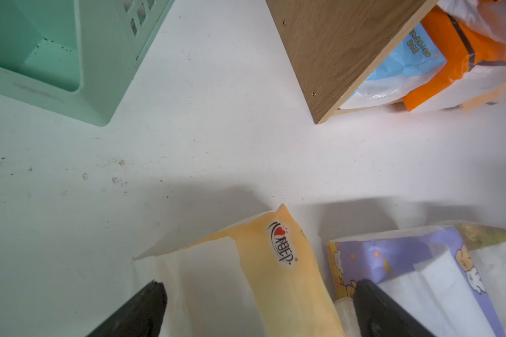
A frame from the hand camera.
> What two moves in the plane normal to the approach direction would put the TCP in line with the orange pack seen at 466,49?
189 mm to the right, 103 mm up
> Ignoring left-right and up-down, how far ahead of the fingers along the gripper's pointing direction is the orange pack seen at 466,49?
151 mm
